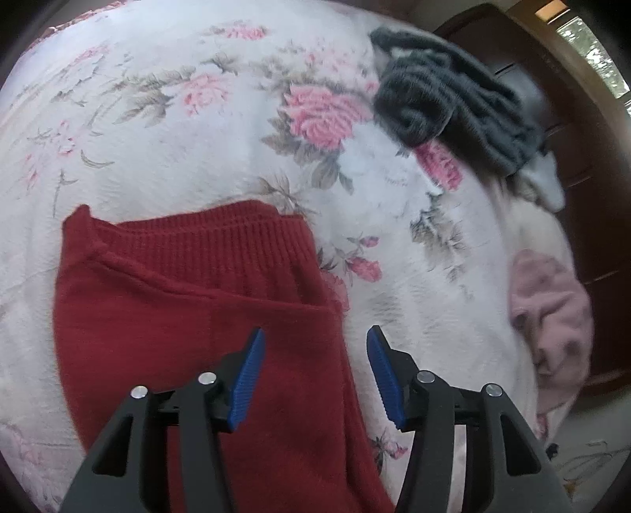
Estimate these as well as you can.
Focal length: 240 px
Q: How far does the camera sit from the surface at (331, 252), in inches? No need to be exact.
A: ~9 in.
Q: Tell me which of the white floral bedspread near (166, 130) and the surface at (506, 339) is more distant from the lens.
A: The surface at (506, 339).
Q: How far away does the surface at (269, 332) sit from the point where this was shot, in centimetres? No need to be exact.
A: ~18 cm.
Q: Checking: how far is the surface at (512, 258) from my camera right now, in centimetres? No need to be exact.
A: ~38 cm.
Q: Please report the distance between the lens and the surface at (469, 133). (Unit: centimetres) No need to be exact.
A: ~35 cm.
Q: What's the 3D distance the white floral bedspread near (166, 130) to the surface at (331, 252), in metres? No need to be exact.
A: ~0.24 m.
